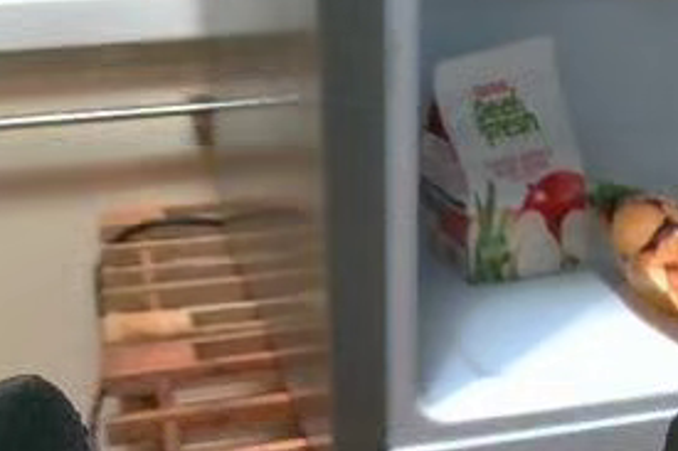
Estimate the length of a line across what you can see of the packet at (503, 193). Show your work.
Actual size: about 11.6 cm
Edge pixels: (476, 55), (520, 278)
Size in the image = sqrt((520 - 476)^2 + (278 - 55)^2) = 227 px
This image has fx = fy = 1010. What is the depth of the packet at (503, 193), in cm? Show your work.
Depth = focal length * actual size / size in the image = 1010 * 11.6 / 227 = 51.6 cm
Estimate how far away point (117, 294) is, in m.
0.64
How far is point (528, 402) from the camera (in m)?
0.42
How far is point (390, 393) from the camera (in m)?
0.40
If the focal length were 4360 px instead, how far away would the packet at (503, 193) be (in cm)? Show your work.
Depth = focal length * actual size / size in the image = 4360 * 11.6 / 227 = 222.8 cm
